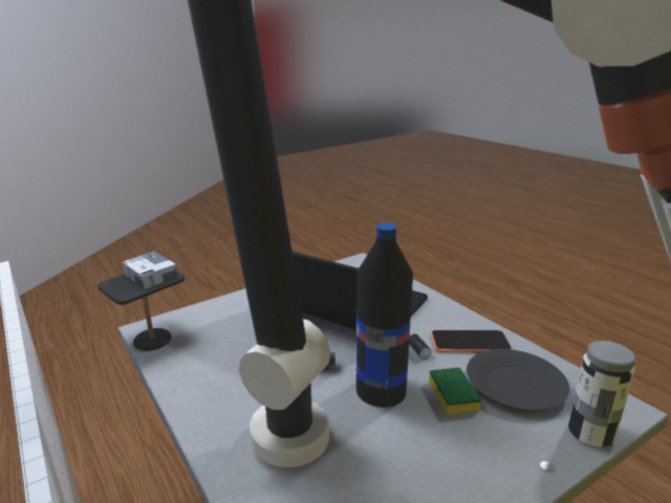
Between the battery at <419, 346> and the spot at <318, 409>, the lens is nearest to the spot at <318, 409>.
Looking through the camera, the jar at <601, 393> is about 741 mm away.
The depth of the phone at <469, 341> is 1024 mm.
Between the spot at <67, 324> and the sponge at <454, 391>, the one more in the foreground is the sponge at <454, 391>.
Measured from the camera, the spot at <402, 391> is 860 mm away.
